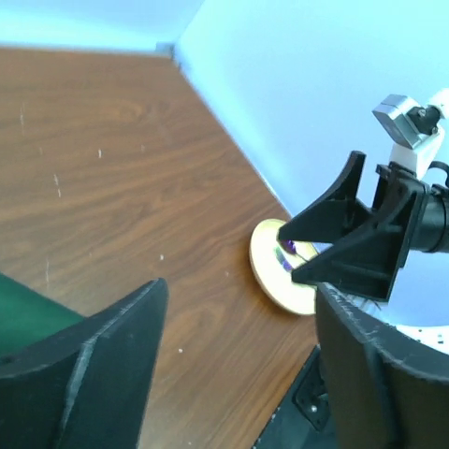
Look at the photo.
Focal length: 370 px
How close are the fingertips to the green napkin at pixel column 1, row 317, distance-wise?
12.6 inches

